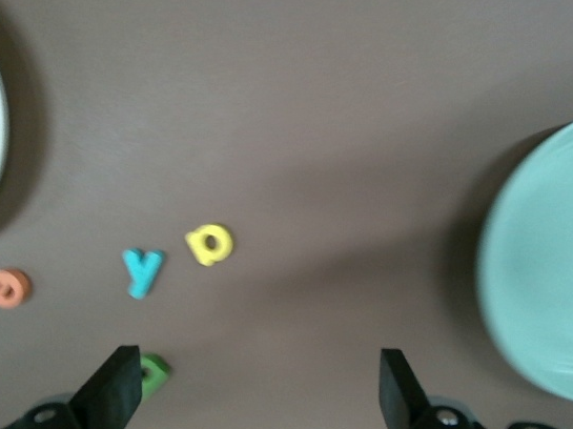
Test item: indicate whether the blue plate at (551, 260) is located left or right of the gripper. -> right
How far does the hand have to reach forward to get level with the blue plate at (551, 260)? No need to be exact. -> 11 centimetres
